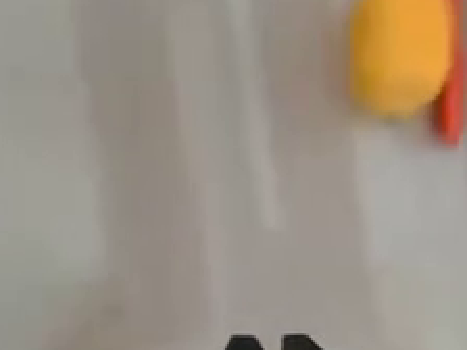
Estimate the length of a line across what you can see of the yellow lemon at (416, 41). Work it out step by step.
Physical span: about 5.1 cm
Edges: (351, 41), (453, 41)
Span in the image = 453 - 351 = 102 px
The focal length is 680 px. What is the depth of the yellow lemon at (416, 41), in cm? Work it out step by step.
Depth = focal length * physical span / span in the image = 680 * 5.1 / 102 = 34.0 cm
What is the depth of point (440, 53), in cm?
34.3
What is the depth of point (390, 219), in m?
0.381
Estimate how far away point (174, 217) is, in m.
0.352
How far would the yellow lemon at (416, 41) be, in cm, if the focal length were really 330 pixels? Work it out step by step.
Depth = focal length * physical span / span in the image = 330 * 5.1 / 102 = 16.5 cm
